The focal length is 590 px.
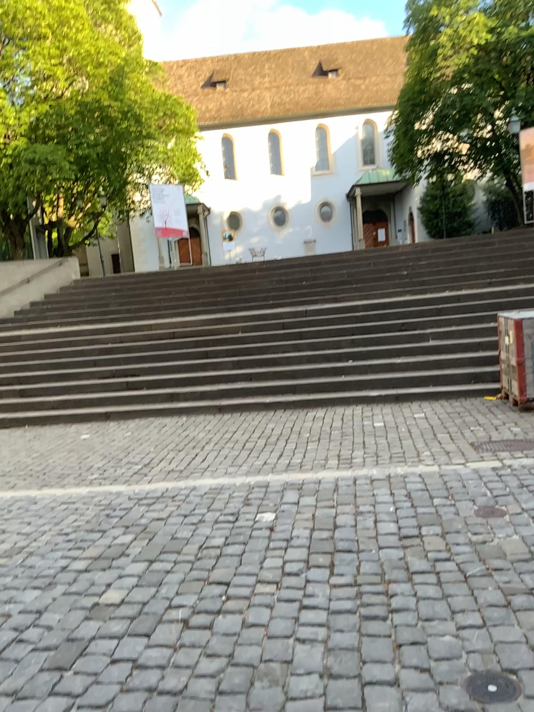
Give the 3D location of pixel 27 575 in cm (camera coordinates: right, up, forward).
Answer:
(-133, -127, 331)

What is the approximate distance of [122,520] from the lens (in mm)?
4172

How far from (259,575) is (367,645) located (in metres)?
0.84

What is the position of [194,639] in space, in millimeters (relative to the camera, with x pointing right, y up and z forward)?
(-294, -1206, 2445)

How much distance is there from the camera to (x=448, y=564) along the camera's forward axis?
297cm

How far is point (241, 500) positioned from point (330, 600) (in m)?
1.76

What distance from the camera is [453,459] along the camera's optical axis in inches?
190

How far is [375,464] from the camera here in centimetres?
491

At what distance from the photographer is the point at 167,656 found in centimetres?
235

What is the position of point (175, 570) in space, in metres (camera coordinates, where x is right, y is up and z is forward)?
(-0.49, -1.20, 3.19)

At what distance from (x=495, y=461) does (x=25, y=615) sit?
11.5ft

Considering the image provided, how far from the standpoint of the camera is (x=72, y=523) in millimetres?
4199

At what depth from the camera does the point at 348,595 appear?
2729 millimetres

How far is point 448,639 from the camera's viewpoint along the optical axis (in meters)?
2.27

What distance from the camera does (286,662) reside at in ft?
7.27
